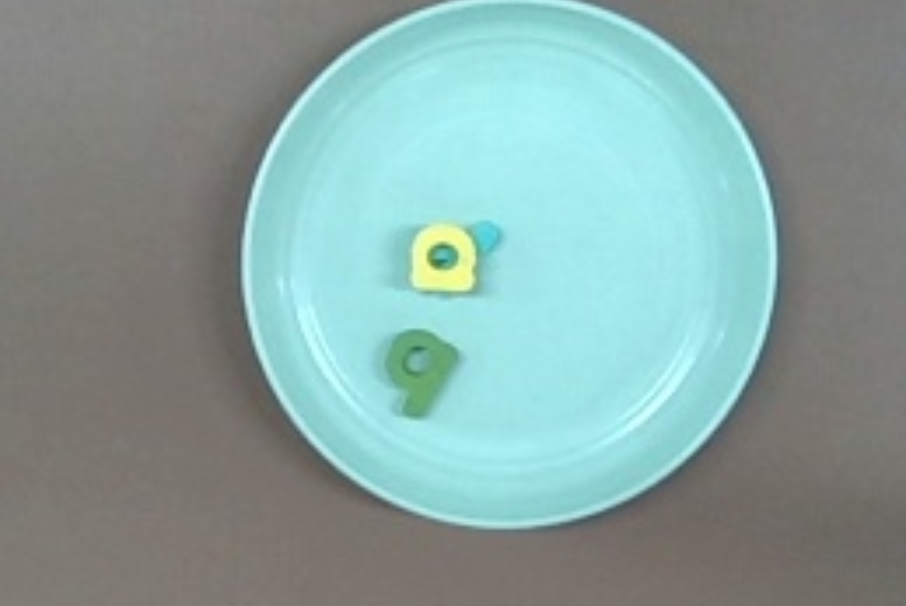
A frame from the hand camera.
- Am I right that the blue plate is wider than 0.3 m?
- No.
